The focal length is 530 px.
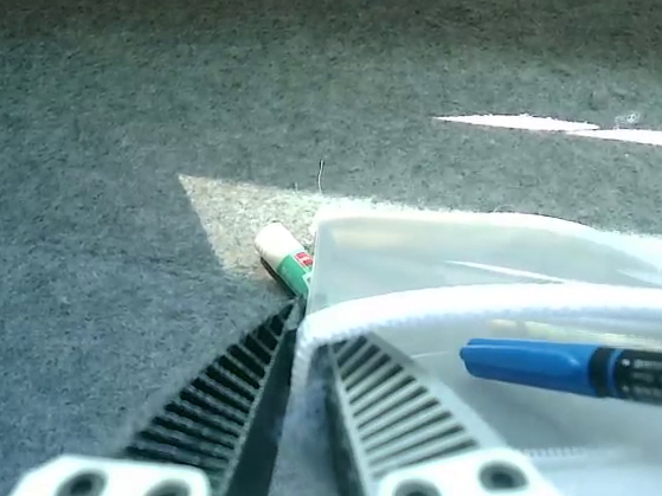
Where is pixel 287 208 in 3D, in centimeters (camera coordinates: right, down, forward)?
(-2.6, -2.3, 31.5)

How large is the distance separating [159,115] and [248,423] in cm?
29.9

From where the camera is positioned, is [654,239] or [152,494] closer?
[152,494]

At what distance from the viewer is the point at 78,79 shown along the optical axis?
0.366 meters

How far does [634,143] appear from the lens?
33.1cm

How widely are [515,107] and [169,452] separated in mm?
323

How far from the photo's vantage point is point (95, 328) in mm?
283

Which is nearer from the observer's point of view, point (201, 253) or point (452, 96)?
point (201, 253)

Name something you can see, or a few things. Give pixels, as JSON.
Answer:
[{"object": "pouch", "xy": [475, 262]}]

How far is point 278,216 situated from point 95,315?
0.113m

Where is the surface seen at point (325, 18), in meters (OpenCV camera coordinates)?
(-0.004, -0.169, 0.389)

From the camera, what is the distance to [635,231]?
0.996 ft

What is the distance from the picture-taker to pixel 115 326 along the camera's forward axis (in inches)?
11.15

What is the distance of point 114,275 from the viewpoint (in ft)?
0.973

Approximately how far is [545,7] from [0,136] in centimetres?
38.8

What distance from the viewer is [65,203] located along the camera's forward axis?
1.046ft

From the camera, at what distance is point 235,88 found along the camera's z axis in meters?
0.359

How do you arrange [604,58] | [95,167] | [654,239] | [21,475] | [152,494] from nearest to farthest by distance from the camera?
1. [152,494]
2. [21,475]
3. [654,239]
4. [95,167]
5. [604,58]
